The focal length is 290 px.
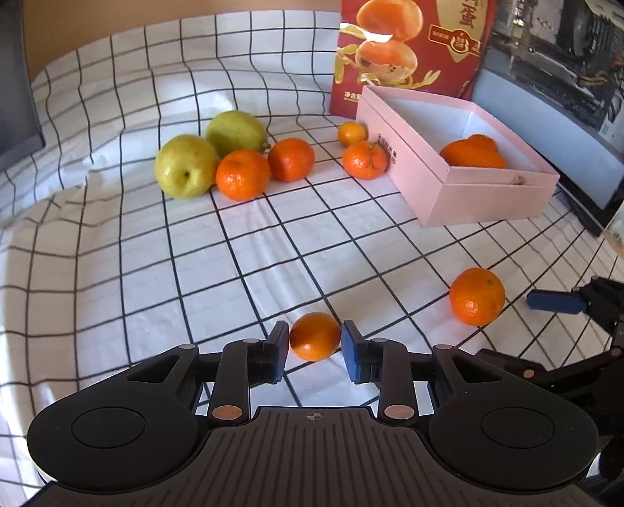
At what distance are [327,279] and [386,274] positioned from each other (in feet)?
0.153

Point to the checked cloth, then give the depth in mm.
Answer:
[156, 273], 203 mm

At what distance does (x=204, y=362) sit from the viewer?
88 mm

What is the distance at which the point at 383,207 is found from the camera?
27.0cm

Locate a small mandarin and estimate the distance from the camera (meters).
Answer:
[314,336], 0.138 meters

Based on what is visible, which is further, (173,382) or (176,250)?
(176,250)

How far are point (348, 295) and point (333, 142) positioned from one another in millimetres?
221

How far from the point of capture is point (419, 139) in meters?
0.236

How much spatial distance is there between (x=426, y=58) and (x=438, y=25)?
5.8 cm

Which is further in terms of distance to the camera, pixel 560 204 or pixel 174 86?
pixel 560 204

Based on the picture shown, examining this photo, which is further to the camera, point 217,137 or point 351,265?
point 217,137

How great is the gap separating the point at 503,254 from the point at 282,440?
277 mm

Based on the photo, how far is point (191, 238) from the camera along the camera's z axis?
0.229 meters

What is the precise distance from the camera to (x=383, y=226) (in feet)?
0.831

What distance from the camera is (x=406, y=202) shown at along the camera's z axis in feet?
0.907

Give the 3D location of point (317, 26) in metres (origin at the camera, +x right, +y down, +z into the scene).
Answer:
(0.008, -0.337, 0.328)

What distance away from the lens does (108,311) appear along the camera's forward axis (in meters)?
0.177

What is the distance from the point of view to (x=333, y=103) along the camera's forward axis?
1.274 feet

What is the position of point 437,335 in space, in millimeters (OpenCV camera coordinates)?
(88, 55, 187)
